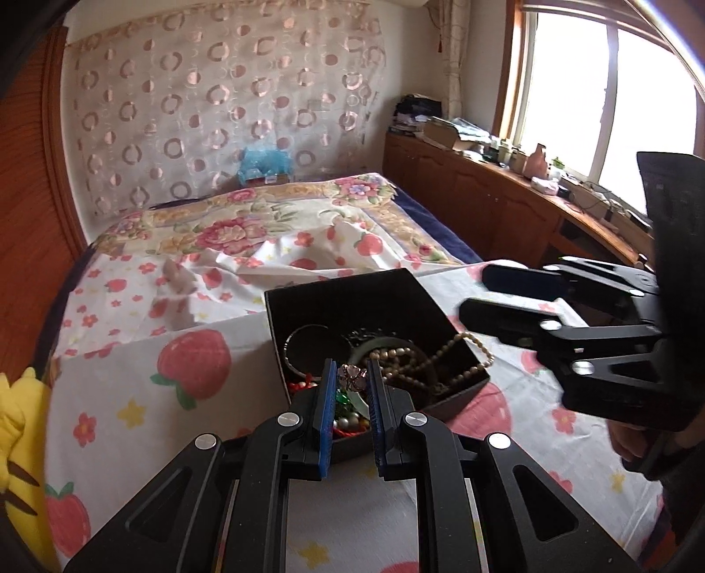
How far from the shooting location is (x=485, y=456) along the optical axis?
0.200ft

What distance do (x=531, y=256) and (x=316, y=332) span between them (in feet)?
4.29

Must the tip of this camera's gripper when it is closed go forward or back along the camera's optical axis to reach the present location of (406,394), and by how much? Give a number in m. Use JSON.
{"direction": "back", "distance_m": 0.037}

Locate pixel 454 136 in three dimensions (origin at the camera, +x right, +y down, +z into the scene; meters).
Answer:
(0.614, -0.980, 1.333)

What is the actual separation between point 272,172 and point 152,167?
34.06 inches

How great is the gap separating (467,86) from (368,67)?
753 mm

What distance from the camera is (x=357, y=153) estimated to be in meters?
1.89

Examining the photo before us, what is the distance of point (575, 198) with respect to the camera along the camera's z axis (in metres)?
1.03

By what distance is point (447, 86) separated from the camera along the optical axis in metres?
1.45

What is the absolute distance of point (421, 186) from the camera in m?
1.74

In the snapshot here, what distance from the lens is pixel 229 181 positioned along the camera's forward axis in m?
1.65

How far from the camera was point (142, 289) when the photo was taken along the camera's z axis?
616 millimetres

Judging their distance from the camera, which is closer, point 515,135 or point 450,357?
point 450,357

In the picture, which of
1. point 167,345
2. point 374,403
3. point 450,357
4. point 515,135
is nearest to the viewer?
point 374,403

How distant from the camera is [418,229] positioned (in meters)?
1.01

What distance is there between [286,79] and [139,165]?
1.14 meters

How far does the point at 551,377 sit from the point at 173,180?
2078 millimetres

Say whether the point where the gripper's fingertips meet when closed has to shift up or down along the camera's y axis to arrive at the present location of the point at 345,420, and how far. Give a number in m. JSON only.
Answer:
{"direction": "down", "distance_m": 0.039}

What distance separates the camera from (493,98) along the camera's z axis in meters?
1.30

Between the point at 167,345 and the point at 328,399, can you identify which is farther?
the point at 167,345

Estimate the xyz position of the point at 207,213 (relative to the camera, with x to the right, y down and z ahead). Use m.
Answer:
(-0.619, -0.372, 1.002)

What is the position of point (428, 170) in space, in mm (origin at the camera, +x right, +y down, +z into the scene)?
(510, -870, 1632)

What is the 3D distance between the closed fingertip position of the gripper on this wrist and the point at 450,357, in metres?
0.10

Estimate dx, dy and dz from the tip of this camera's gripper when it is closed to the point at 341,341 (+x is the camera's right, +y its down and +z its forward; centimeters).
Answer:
(-0.9, 0.1, 10.2)

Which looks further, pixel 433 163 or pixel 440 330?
pixel 433 163

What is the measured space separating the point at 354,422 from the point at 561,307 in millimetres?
351

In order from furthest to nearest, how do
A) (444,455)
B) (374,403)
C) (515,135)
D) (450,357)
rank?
(515,135), (450,357), (374,403), (444,455)
